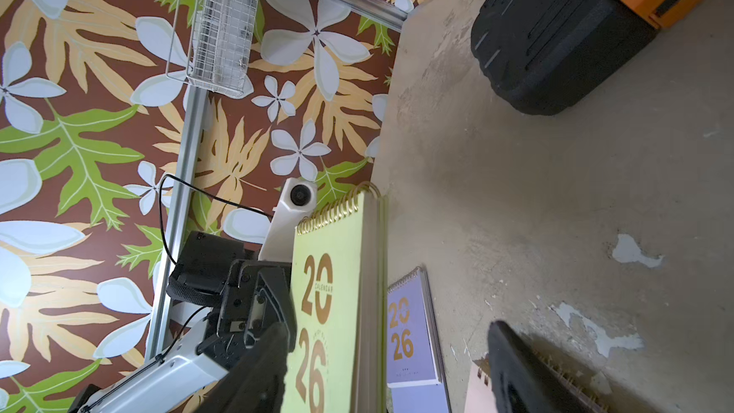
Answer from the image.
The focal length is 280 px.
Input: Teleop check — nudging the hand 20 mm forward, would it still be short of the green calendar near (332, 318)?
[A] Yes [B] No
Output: [A] Yes
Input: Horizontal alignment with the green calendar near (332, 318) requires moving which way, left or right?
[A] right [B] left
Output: [B] left
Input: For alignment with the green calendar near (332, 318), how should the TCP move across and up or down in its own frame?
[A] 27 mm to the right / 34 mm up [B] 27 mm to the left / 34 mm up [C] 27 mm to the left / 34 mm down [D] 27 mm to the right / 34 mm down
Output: [C] 27 mm to the left / 34 mm down
